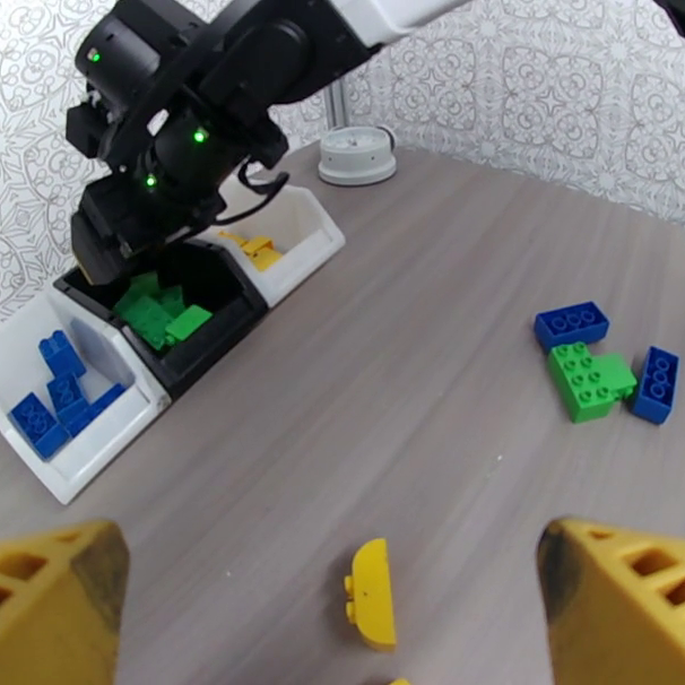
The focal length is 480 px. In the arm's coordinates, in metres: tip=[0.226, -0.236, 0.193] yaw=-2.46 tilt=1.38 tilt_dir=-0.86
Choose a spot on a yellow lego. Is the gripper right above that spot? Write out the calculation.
Yellow lego: at (367, 586)
Where the gripper would land: (366, 672)
Offset right in the image ≈ 0.004 m
Offset up in the image ≈ 0.046 m
Image right, in the arm's axes = (cos(yaw), sin(yaw)) = (cos(-2.46), sin(-2.46)) = (-0.777, -0.630)
Image up, in the arm's axes = (-sin(yaw), cos(yaw)) = (0.630, -0.777)
Move = offset right × image right + offset up × image up = 0.004 × (-0.777, -0.630) + 0.046 × (0.630, -0.777) = (0.026, -0.038) m
Goal = tip + move = (0.226, -0.236) + (0.026, -0.038) = (0.252, -0.274) m
Distance to move = √(0.026² + (-0.038)²) = 0.046 m
Lined up (within 0.02 m)? 0.046 ≥ 0.02, so no
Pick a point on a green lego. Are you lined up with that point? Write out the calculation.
Green lego: at (590, 382)
Where the gripper would land: (366, 672)
Offset right in the image ≈ 0.183 m
Offset up in the image ≈ 0.176 m
Image right, in the arm's axes = (cos(yaw), sin(yaw)) = (cos(-2.46), sin(-2.46)) = (-0.777, -0.630)
Image up, in the arm's axes = (-sin(yaw), cos(yaw)) = (0.630, -0.777)
Move = offset right × image right + offset up × image up = 0.183 × (-0.777, -0.630) + 0.176 × (0.630, -0.777) = (-0.031, -0.252) m
Goal = tip + move = (0.226, -0.236) + (-0.031, -0.252) = (0.195, -0.488) m
Distance to move = √((-0.031)² + (-0.252)²) = 0.254 m
Lined up (within 0.02 m)? 0.254 ≥ 0.02, so no
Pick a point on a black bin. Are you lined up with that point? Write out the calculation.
Black bin: at (208, 272)
Where the gripper would land: (366, 672)
Offset right in the image ≈ -0.122 m
Offset up in the image ≈ 0.321 m
Image right, in the arm's axes = (cos(yaw), sin(yaw)) = (cos(-2.46), sin(-2.46)) = (-0.777, -0.630)
Image up, in the arm's axes = (-sin(yaw), cos(yaw)) = (0.630, -0.777)
Move = offset right × image right + offset up × image up = -0.122 × (-0.777, -0.630) + 0.321 × (0.630, -0.777) = (0.297, -0.173) m
Goal = tip + move = (0.226, -0.236) + (0.297, -0.173) = (0.523, -0.409) m
Distance to move = √(0.297² + (-0.173)²) = 0.344 m
Lined up (within 0.02 m)? 0.344 ≥ 0.02, so no
